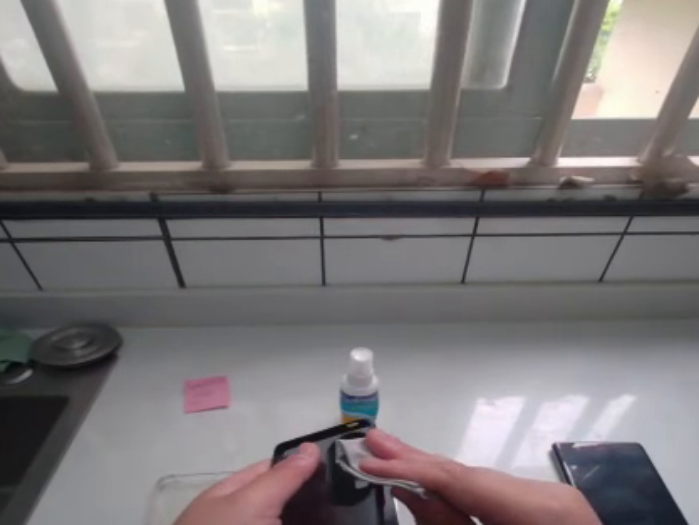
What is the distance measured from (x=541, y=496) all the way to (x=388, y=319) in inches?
15.48

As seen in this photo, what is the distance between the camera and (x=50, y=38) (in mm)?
427

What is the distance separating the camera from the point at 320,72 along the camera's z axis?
45.2 cm

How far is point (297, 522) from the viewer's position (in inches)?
10.94

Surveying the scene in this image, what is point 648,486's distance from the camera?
1.233ft

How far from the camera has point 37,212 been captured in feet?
1.654

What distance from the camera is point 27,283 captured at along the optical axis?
56.2 centimetres

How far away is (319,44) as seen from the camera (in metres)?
0.439

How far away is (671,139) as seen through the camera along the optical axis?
50.0 centimetres

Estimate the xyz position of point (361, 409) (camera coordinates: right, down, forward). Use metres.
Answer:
(0.010, 0.167, 0.437)

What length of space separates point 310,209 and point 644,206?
31.7 centimetres

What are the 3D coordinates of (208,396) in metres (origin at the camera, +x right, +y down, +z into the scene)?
(-0.131, 0.166, 0.479)

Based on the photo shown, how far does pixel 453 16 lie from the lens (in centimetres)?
43.0

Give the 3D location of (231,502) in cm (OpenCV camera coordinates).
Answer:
(-6.1, 16.5, 25.9)
